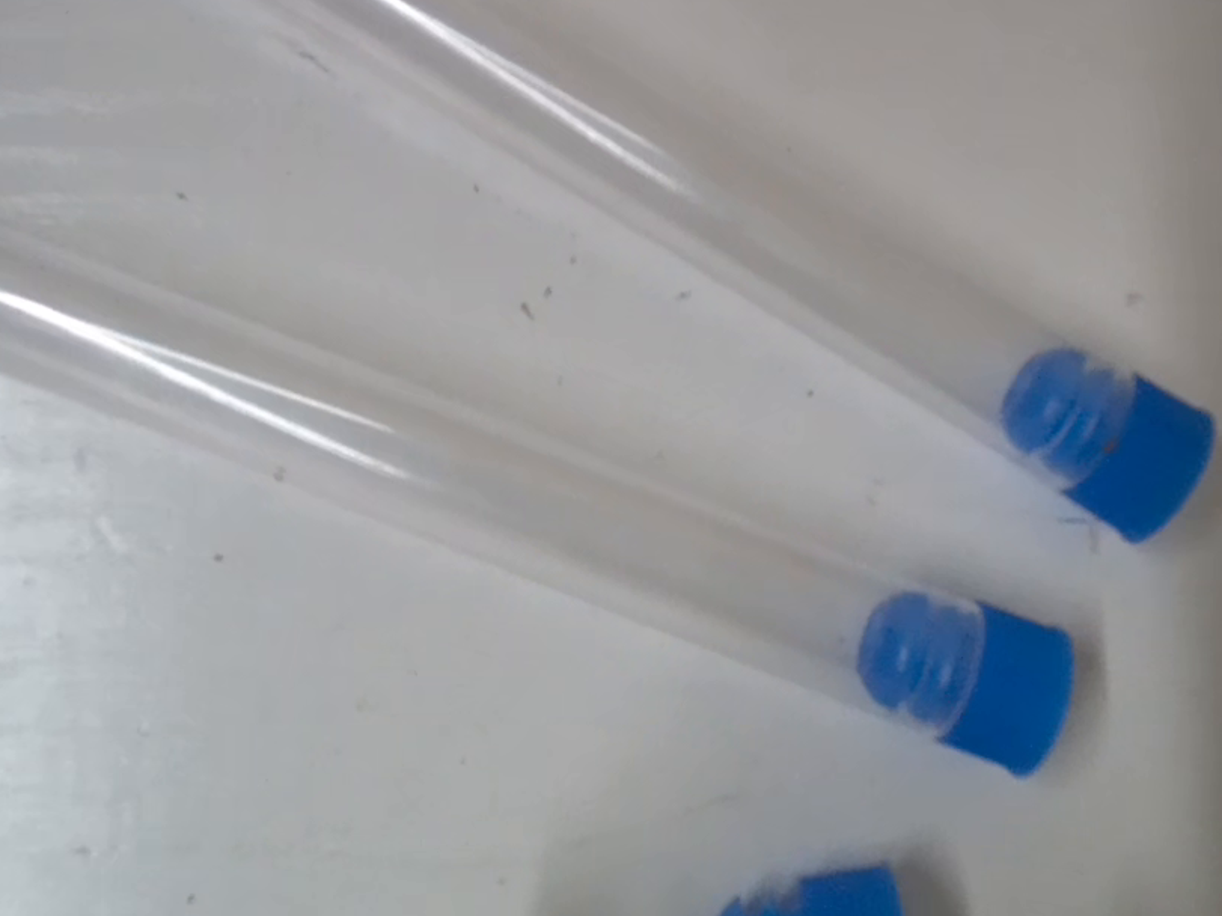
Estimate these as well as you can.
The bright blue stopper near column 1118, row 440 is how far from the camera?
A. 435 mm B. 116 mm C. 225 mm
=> B
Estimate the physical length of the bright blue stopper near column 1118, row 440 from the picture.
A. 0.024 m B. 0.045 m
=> A
